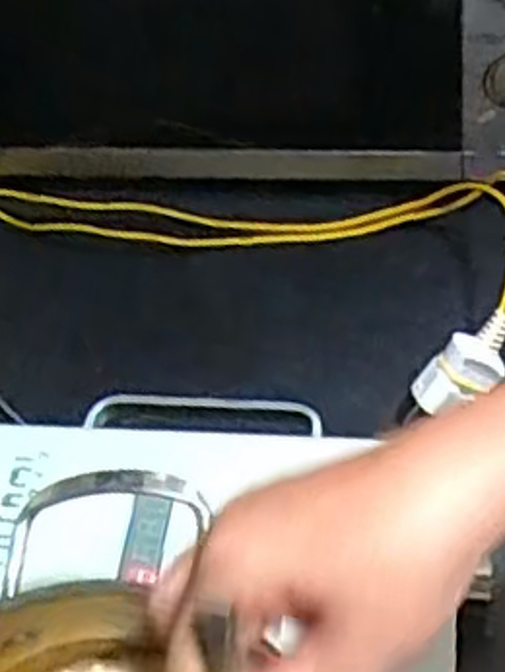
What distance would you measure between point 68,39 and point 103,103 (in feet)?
0.213

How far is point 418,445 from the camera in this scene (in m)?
0.362

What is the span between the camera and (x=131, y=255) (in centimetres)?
72.1

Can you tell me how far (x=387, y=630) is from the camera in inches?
13.28

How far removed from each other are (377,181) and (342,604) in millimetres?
432

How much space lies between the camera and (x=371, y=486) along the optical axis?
35.2 centimetres

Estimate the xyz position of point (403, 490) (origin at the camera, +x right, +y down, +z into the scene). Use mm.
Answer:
(48, 48, 351)

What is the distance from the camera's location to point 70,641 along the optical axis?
49.2 cm

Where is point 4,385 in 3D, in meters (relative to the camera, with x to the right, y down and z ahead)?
(-0.145, 0.027, 0.669)

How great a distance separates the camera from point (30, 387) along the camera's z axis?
670 mm

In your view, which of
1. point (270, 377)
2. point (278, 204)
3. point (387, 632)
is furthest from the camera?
point (278, 204)

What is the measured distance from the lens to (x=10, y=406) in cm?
67.0

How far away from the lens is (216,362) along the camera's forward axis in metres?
0.674

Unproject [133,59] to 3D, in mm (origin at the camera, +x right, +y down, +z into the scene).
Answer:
(-80, -184, 717)

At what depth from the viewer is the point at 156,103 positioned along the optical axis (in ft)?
2.493

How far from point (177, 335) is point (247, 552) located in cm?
34.3

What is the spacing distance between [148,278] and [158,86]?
5.48 inches

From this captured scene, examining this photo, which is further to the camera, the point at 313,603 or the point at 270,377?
the point at 270,377

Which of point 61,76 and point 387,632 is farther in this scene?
point 61,76

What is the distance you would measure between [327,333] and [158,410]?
125mm

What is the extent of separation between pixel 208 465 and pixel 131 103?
0.292 m

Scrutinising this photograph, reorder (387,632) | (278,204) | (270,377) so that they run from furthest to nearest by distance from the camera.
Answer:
(278,204)
(270,377)
(387,632)

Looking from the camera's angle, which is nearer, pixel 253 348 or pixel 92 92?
pixel 253 348
